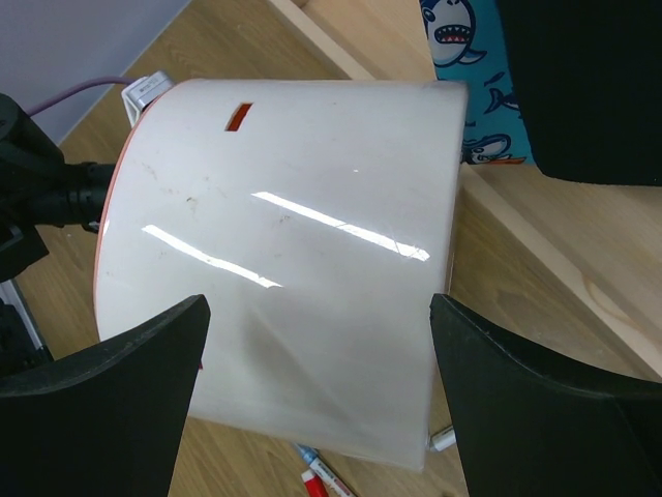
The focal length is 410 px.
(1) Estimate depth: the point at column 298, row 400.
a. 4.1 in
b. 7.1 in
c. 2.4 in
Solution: b. 7.1 in
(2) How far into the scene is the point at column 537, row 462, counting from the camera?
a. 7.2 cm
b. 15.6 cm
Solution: a. 7.2 cm
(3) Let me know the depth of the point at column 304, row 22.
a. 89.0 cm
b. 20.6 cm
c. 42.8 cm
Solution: c. 42.8 cm
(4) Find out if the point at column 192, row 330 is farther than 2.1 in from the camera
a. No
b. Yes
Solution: b. Yes
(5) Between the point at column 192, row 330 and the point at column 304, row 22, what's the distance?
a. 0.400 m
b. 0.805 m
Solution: a. 0.400 m
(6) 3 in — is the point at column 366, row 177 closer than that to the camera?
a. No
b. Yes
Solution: a. No
